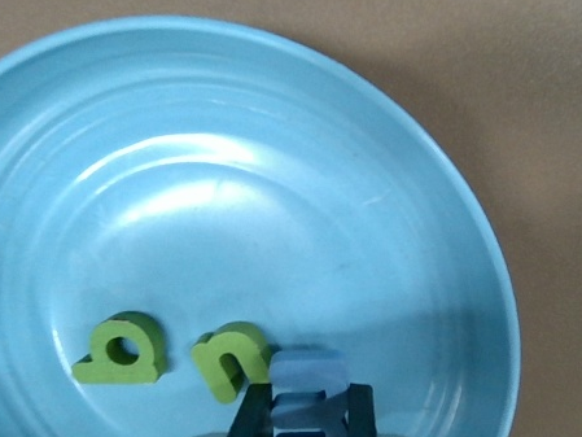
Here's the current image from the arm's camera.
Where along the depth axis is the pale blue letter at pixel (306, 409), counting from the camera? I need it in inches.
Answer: 6 inches
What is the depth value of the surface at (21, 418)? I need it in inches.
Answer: 8 inches
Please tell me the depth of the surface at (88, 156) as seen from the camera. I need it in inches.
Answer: 7 inches
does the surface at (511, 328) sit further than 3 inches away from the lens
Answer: yes
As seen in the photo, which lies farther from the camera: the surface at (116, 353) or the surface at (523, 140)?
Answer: the surface at (116, 353)
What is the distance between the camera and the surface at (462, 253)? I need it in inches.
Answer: 6 inches
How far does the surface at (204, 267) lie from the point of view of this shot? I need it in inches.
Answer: 7 inches
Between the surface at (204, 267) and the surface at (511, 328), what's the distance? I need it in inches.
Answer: 4 inches
